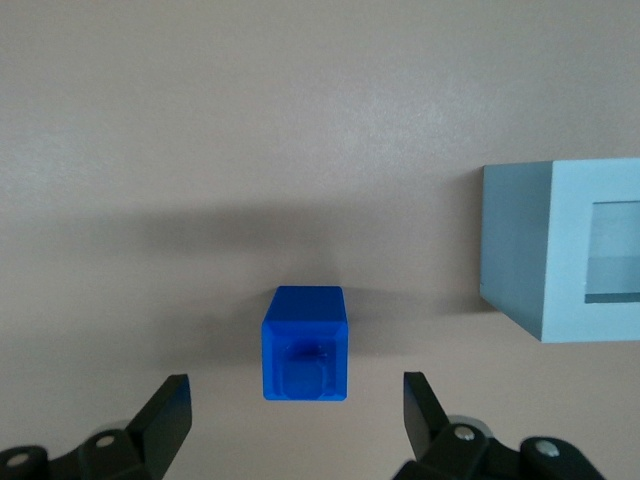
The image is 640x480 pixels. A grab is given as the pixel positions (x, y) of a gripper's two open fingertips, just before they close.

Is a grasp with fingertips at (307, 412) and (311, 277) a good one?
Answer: Yes

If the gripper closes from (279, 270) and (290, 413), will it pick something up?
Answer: Yes

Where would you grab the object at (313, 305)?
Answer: [[247, 346], [365, 347]]

